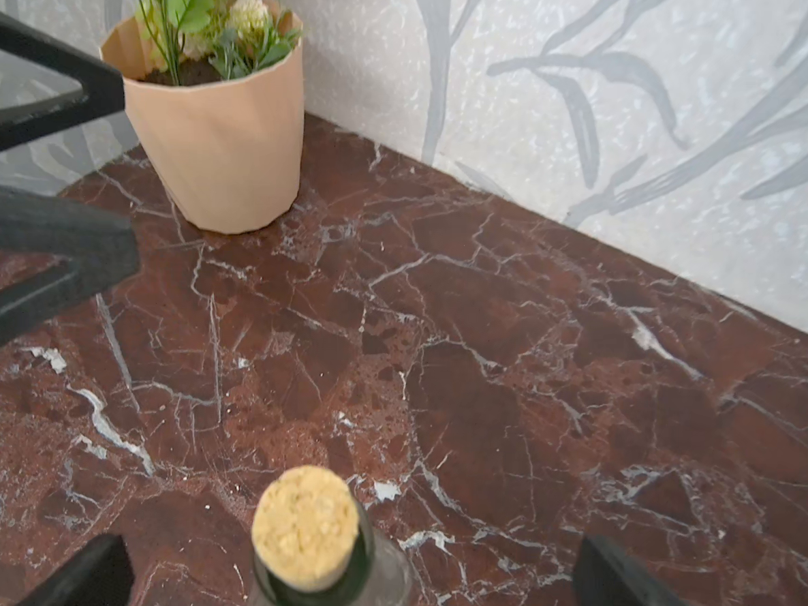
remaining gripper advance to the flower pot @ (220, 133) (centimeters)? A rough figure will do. 38cm.
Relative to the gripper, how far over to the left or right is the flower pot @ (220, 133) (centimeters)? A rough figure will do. Left 12cm.
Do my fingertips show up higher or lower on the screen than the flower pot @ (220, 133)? Lower.
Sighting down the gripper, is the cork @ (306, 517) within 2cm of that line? Yes.
